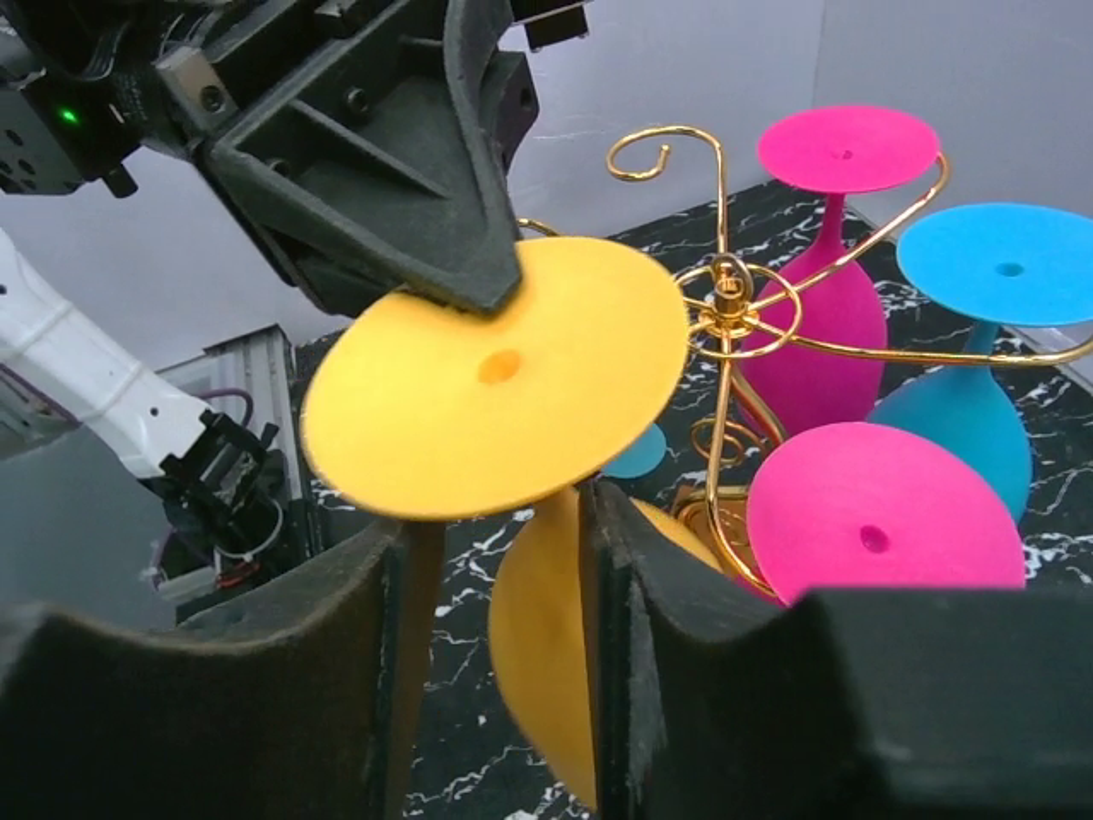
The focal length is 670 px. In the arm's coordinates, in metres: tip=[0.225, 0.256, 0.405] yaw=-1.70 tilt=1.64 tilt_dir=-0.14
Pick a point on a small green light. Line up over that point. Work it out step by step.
Small green light: pixel (65, 115)
Spot straight below the gripper: (511, 491)
Gap right in the image ≈ -0.155 m
Gap up in the image ≈ 0.152 m
Image right, in the arm's axes = (cos(yaw), sin(yaw)) = (cos(-1.70), sin(-1.70)) = (-0.129, -0.992)
Image up, in the arm's axes = (-sin(yaw), cos(yaw)) = (0.992, -0.129)
Move = gap right · image right + gap up · image up = -0.155 · (-0.129, -0.992) + 0.152 · (0.992, -0.129) = (0.171, 0.134) m
Goal = tip + move = (0.225, 0.256) + (0.171, 0.134) = (0.396, 0.390) m
Distance to move = √(0.171² + 0.134²) = 0.217 m
Already lined up (within 0.02 m)? 0.217 ≥ 0.02, so no
